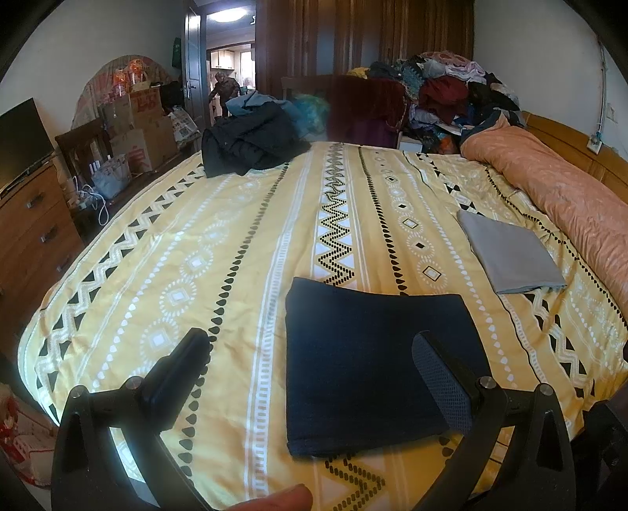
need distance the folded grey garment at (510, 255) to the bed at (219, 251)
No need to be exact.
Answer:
77 cm or so.
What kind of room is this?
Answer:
It is a cluttered bedroom.
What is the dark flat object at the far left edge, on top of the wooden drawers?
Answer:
A TV or monitor screen
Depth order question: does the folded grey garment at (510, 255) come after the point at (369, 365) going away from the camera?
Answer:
yes
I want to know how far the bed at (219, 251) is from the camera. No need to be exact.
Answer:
Approximately 52 cm.
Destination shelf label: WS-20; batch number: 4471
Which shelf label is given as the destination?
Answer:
WS-20
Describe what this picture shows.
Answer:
Two black gripper jaws reach over a patterned bed with folded dark blue and grey cloth items on it, with a heap of clothes and an open doorway in the background.
